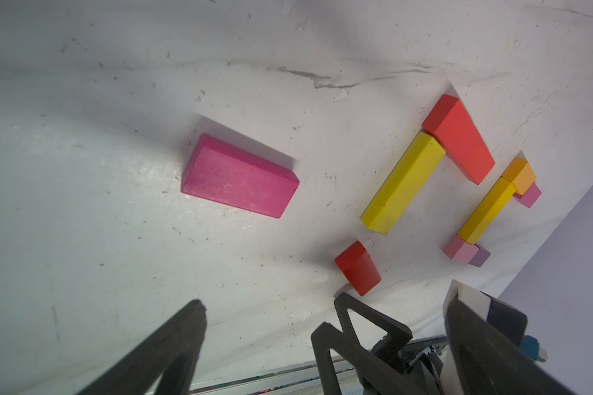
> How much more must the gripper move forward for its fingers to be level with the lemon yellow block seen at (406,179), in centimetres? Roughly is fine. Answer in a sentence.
In the gripper's forward direction, the gap from the tips to the lemon yellow block seen at (406,179) measures 12 centimeters.
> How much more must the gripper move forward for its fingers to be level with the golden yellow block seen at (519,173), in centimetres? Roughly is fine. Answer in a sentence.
In the gripper's forward direction, the gap from the tips to the golden yellow block seen at (519,173) measures 21 centimeters.
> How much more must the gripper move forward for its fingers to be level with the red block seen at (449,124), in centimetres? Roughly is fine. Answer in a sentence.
In the gripper's forward direction, the gap from the tips to the red block seen at (449,124) measures 13 centimeters.
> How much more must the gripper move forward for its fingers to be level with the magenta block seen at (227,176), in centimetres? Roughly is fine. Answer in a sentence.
In the gripper's forward direction, the gap from the tips to the magenta block seen at (227,176) measures 5 centimeters.
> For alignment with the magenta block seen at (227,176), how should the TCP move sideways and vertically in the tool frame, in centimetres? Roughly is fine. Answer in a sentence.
Depth aside, aligning with the magenta block seen at (227,176) needs a move of 5 centimeters to the left and 3 centimeters up.
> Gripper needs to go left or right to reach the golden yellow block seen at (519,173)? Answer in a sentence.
To center on the golden yellow block seen at (519,173), the arm must translate right.
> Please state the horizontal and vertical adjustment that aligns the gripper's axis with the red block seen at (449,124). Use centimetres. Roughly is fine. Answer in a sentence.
Pointing the fingers straight at the red block seen at (449,124) calls for a shift of 10 centimeters to the right and 4 centimeters up.
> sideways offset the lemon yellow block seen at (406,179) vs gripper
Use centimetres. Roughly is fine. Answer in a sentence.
The lateral shift required before the jaws line up with the lemon yellow block seen at (406,179) is 7 centimeters to the right.
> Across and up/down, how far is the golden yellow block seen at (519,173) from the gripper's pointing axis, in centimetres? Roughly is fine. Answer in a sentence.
In the gripper's own frame, pointing the fingers straight at the golden yellow block seen at (519,173) calls for a shift of 24 centimeters to the right and 4 centimeters down.
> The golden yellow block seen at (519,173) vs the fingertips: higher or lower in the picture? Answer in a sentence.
The golden yellow block seen at (519,173) is higher in the picture.
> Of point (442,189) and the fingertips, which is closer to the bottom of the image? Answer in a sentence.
The fingertips are closer to the bottom edge than point (442,189).
